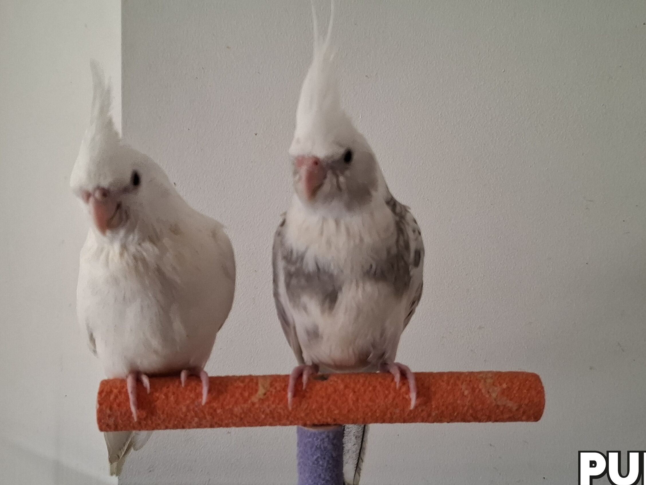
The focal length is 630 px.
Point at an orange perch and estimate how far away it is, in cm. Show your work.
Location: (325, 400)
Opposite edges: (98, 410), (543, 394)
Apparent size = √((543 − 98)² + (410 − 394)²) = 445 px
Actual size ≈ 23.5 cm
Distance = focal length × actual size ÷ apparent size = 630 × 23.5 ÷ 445 = 33.3 cm
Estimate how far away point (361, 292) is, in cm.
35.1
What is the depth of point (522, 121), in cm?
49.2
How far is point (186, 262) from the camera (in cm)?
34.5
